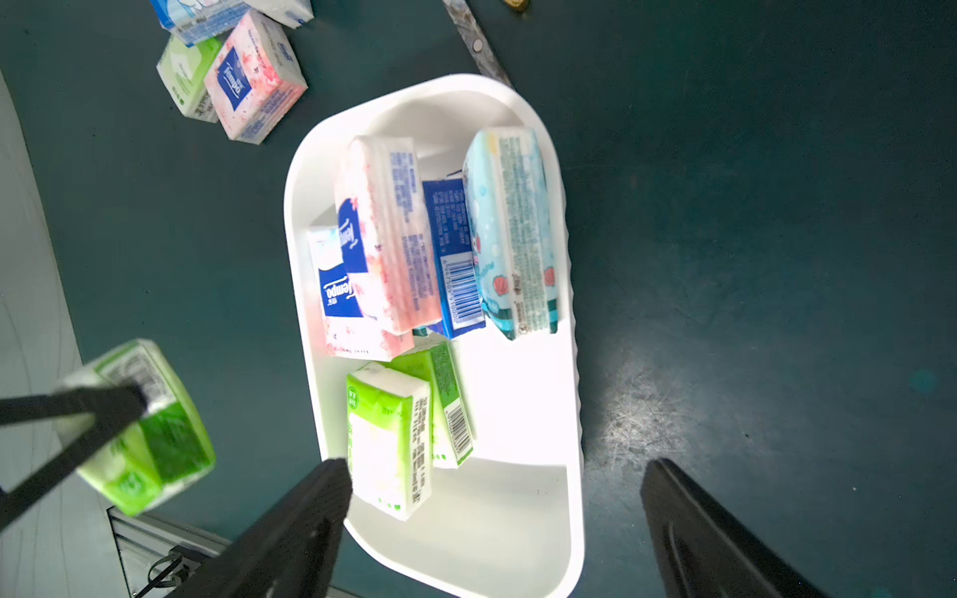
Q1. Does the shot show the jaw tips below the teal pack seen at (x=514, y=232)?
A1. yes

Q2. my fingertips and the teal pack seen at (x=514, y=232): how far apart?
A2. ~0.080 metres

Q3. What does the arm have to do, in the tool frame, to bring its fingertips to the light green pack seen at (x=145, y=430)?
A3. left 0.184 metres, down 0.050 metres and forward 0.063 metres

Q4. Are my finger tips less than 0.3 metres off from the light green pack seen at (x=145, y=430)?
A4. yes

